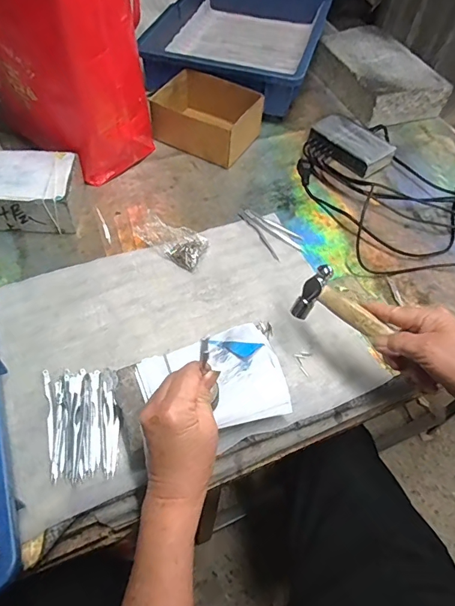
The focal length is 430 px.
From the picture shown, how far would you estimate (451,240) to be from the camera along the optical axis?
619 millimetres

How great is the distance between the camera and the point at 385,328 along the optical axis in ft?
1.365

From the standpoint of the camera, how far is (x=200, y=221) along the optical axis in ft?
2.043

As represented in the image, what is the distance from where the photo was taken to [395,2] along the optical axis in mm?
1436

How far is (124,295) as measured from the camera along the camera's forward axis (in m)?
0.542

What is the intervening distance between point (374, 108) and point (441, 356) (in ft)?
1.782

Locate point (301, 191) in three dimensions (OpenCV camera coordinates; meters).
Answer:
(0.112, -0.171, 0.668)

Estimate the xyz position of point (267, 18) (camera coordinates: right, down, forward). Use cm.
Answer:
(8.6, -61.7, 95.6)

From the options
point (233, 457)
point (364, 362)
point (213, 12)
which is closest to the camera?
point (233, 457)

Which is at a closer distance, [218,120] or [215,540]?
[218,120]

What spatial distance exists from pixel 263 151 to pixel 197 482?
22.20 inches

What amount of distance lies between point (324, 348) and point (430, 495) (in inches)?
24.08

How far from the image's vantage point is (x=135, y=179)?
658 millimetres

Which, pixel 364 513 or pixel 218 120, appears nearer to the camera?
pixel 364 513

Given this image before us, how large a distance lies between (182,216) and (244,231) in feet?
0.305

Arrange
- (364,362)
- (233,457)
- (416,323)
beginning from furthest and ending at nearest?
(364,362) → (233,457) → (416,323)

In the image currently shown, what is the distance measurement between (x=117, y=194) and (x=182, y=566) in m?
0.504

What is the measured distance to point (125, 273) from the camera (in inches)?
22.03

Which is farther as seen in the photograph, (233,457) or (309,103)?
(309,103)

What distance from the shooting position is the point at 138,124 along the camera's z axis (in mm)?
649

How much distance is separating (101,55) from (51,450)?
460 mm

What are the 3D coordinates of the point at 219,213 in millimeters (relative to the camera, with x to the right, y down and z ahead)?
(-11, -130, 633)

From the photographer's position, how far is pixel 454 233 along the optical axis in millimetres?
620
